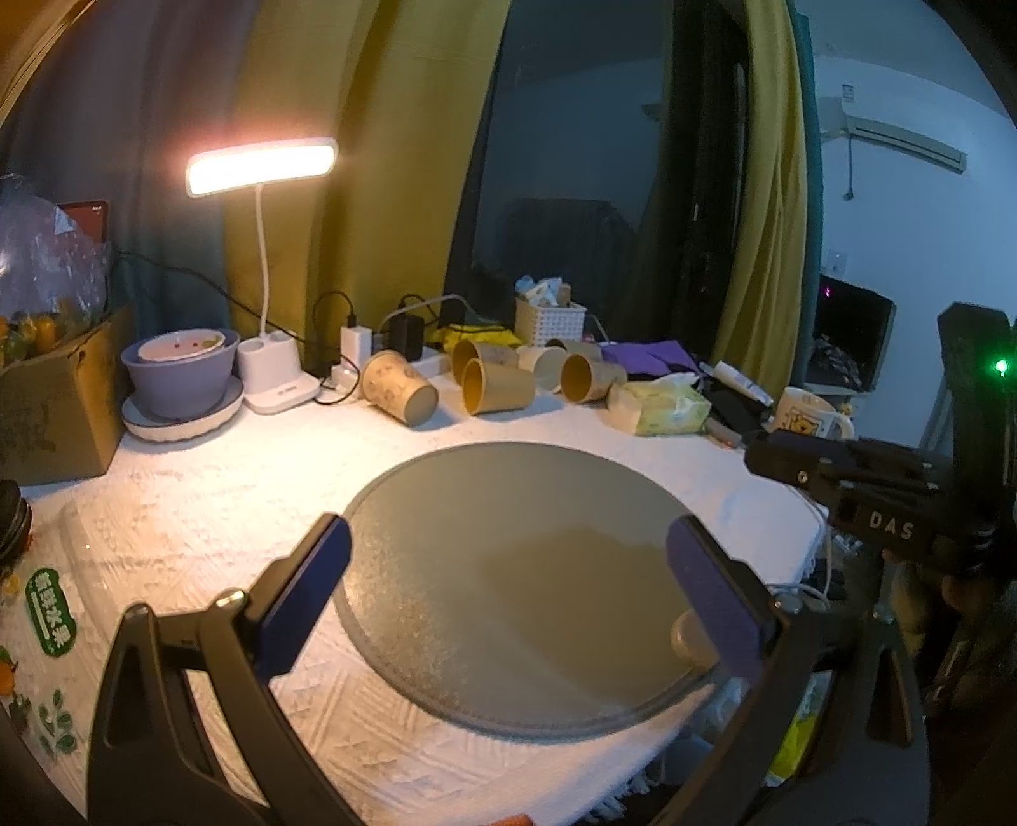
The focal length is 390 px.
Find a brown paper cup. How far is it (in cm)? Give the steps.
Pixel: (393, 385)
Endpoints: (381, 408), (417, 371)
Size in pixels = √((417 − 381)² + (408 − 371)²) = 52 px
Physical size ≈ 6.1 cm
Depth = focal length × physical size / size in pixels = 390 × 6.1 / 52 = 45.8 cm
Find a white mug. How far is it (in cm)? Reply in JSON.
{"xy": [806, 414], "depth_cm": 44.8}
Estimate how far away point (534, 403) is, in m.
0.552
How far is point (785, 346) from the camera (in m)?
1.005
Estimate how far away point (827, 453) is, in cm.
14.0
